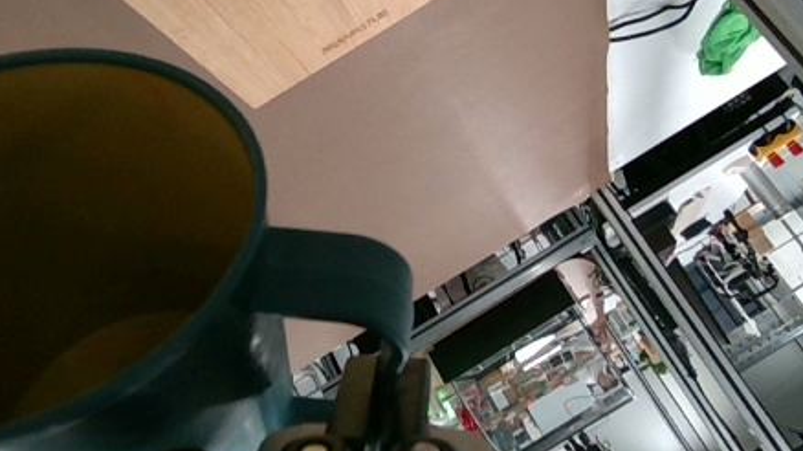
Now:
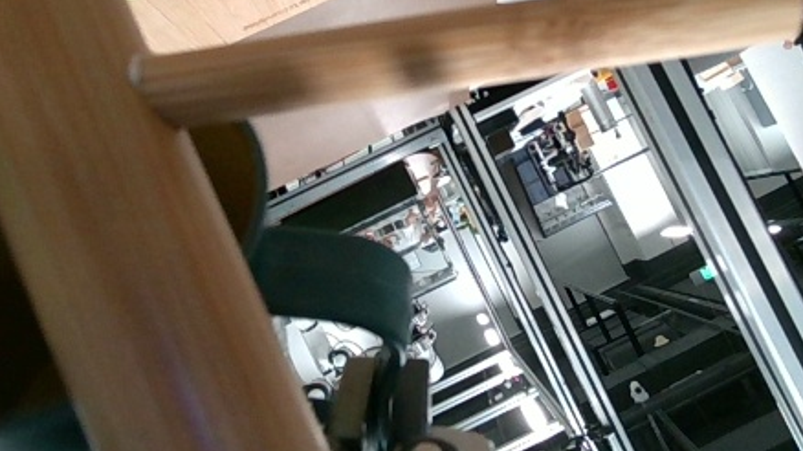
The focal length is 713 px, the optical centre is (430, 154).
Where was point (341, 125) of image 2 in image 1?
[471, 211]
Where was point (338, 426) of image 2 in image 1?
on the gripper
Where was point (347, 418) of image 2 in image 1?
on the gripper
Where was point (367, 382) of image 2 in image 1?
on the gripper
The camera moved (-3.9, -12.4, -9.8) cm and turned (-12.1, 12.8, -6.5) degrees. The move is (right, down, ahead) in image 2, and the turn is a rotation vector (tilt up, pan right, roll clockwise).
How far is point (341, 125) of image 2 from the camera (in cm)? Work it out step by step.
Match in image 1: (471, 211)
Lens distortion: small
Corrected for the turn = (471, 211) rotated by (12.1, -12.8, 6.5) degrees = (312, 54)
Disparity in y = 54 - 125 = -71 px
Pixels from centre = 54 - 154 = -100 px
Depth = (focal length * move down - pixels from centre * move ahead) / disparity = (713 * (-12.4) - (-100) * (-9.8)) / (-71) = (-8841.2 - 980) / (-71) = -9821.2 / (-71) = 138.3 cm
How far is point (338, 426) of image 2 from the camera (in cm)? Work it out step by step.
Match in image 1: it moves with the camera, so can't triangulate
Estimated depth ~ 12.9 cm
